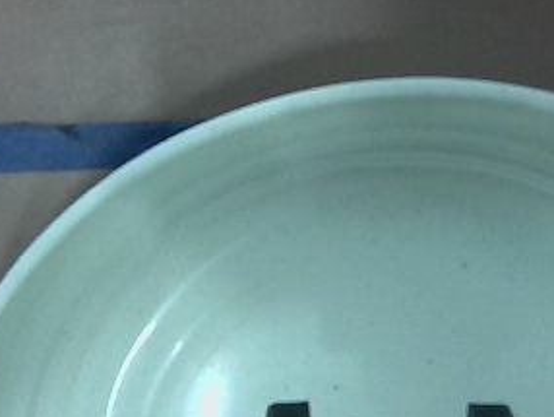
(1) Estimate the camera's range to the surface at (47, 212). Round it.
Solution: 19 cm
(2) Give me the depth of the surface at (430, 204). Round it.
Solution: 18 cm
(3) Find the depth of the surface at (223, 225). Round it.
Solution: 18 cm
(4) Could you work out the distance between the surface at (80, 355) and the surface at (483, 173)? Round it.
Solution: 9 cm
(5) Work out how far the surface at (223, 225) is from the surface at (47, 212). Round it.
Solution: 4 cm
